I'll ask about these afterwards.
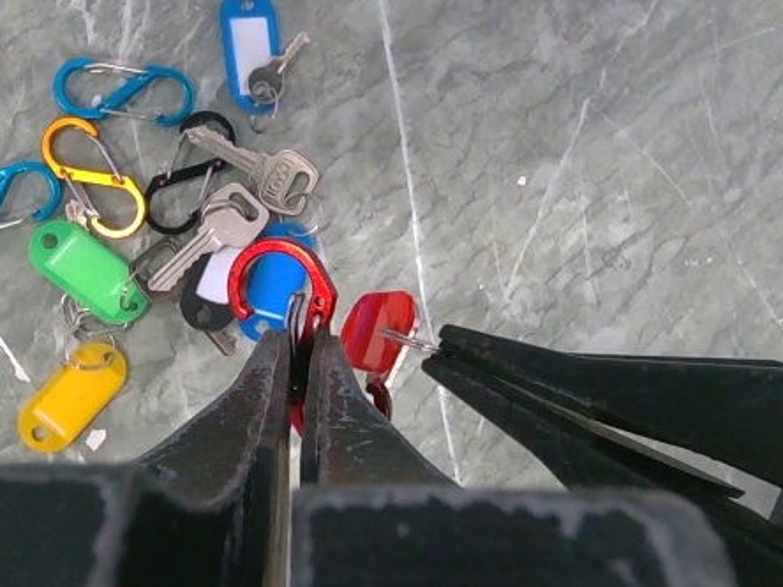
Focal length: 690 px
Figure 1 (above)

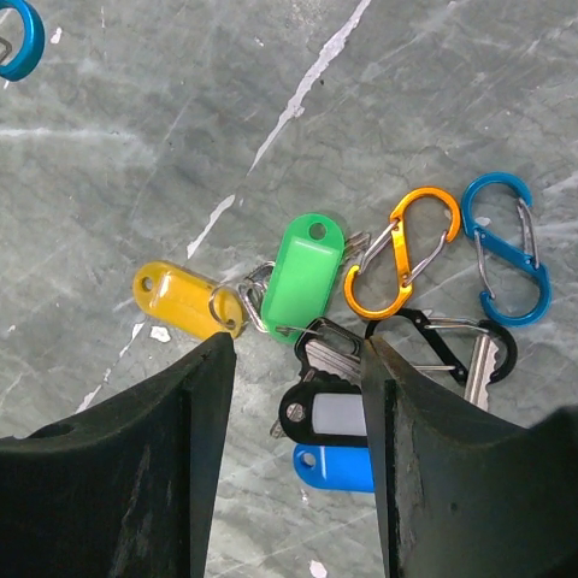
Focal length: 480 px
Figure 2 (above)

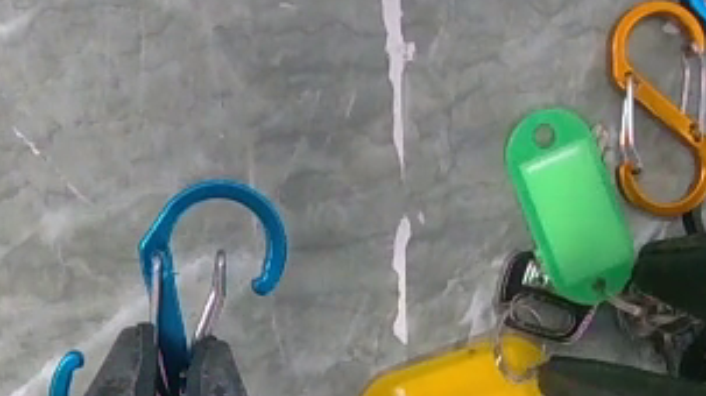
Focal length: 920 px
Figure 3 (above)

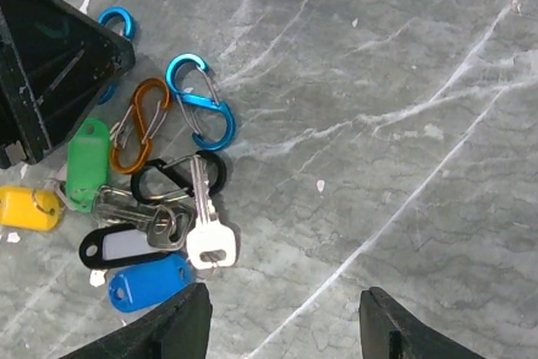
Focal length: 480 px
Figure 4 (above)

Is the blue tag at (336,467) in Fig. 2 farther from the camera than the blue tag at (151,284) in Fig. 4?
no
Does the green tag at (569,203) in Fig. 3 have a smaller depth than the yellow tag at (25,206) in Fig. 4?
yes
